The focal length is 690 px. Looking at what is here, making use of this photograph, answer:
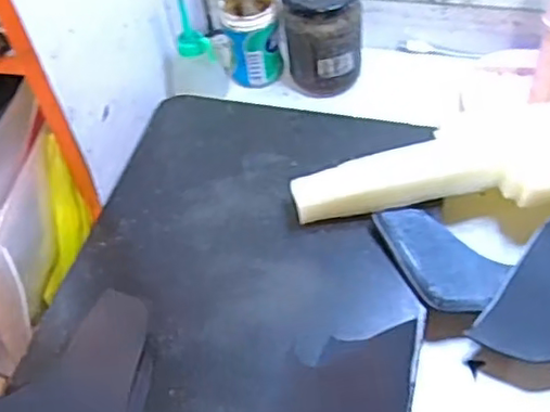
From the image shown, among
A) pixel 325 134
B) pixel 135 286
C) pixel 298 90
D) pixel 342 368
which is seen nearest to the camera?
pixel 342 368

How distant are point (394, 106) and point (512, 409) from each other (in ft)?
0.891

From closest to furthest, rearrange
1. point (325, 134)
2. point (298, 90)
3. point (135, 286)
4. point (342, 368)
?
point (342, 368) → point (135, 286) → point (325, 134) → point (298, 90)

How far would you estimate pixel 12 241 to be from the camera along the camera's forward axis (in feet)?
1.580

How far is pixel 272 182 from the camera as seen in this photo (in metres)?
0.536

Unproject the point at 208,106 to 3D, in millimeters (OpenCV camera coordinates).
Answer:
(-57, -85, 590)

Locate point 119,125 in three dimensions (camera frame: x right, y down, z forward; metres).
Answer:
(-0.127, -0.066, 0.559)

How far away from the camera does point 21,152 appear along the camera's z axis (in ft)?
1.615

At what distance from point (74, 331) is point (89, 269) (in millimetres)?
52

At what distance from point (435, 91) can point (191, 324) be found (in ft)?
0.994

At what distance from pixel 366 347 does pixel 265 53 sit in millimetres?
295

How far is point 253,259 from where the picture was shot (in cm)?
49.7

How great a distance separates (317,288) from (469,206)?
14.8 centimetres

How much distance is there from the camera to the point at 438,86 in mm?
615

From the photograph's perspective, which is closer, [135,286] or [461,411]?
[461,411]

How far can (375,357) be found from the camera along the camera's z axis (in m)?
0.433

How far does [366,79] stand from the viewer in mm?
640

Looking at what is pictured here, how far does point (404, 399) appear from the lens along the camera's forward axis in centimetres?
41.9

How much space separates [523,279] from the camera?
1.482ft

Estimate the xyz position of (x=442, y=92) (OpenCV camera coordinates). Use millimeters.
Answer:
(146, -99, 606)

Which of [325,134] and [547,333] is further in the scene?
[325,134]

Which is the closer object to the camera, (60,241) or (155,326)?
(155,326)

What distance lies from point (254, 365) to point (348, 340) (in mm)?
62
